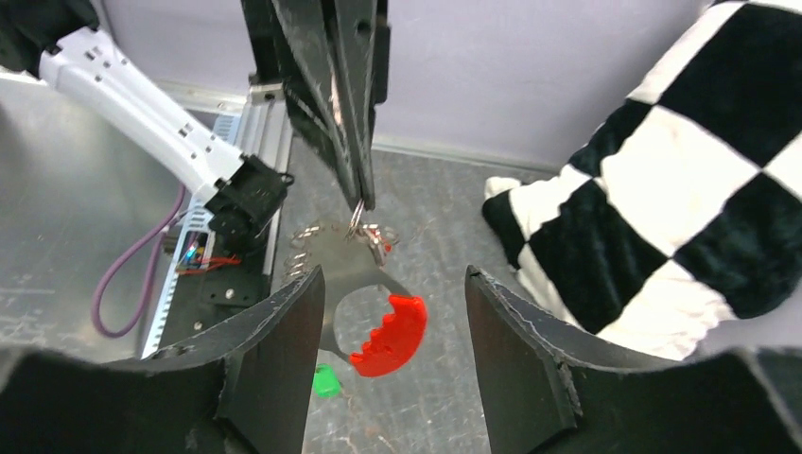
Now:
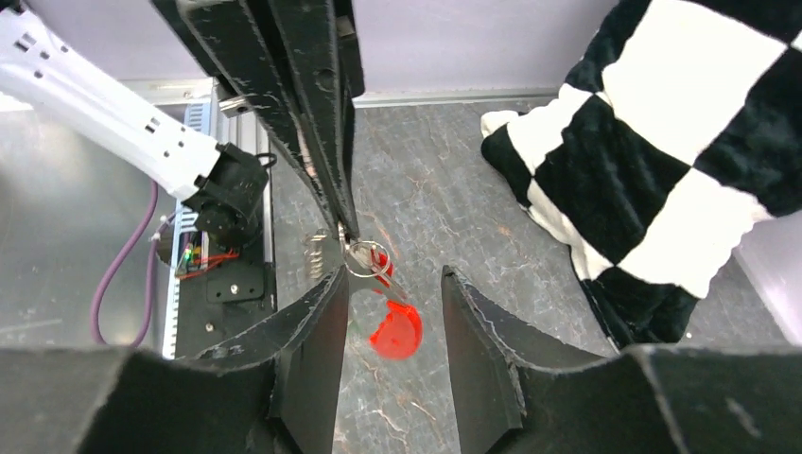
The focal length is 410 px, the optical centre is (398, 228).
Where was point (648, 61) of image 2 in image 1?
[643, 159]
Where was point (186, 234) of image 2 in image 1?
[193, 232]
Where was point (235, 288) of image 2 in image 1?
[230, 293]
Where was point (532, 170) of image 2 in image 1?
[527, 236]
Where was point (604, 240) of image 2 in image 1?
[584, 312]
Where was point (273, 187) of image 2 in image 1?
[285, 206]
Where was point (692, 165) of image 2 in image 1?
[670, 257]
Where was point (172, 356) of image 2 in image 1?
[155, 347]
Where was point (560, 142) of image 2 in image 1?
[556, 215]
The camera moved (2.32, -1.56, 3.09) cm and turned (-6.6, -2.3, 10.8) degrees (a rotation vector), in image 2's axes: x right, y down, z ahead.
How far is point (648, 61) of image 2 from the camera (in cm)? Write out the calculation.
Match in image 1: (643, 159)
Lens distortion: small
Without the rotation = (643, 159) rotated by (6.6, 2.3, -10.8) degrees = (652, 57)
Disparity in x = 652 - 648 = 4 px, too small to triangulate
Estimated depth ≈ 48.0 cm
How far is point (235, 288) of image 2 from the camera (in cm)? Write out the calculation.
Match in image 1: (230, 293)
Lens distortion: small
Without the rotation = (230, 293) rotated by (6.6, 2.3, -10.8) degrees = (262, 273)
Disparity in x = 262 - 235 = 27 px
Pixels from centre = 262 - 398 = -136 px
Depth = (focal length × move right - pixels from centre × move ahead) / disparity = (410 × 2.32 - (-136) × 3.09) / 27 = (951.2 - (-420.24)) / 27 = 1371.44 / 27 = 50.8 cm
